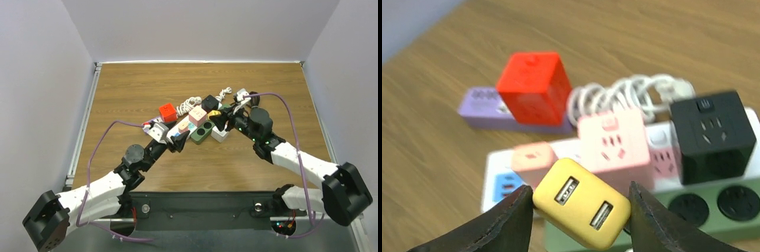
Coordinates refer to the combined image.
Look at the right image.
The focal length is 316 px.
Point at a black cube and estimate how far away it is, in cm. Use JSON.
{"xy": [712, 135], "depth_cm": 25.4}
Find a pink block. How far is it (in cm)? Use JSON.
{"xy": [611, 142], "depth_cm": 27.2}
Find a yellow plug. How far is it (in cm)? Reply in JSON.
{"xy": [579, 202], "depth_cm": 13.2}
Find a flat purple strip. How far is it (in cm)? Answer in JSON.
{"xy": [483, 105], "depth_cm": 41.8}
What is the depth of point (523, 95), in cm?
33.3
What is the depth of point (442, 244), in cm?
8.1
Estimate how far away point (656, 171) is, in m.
0.313
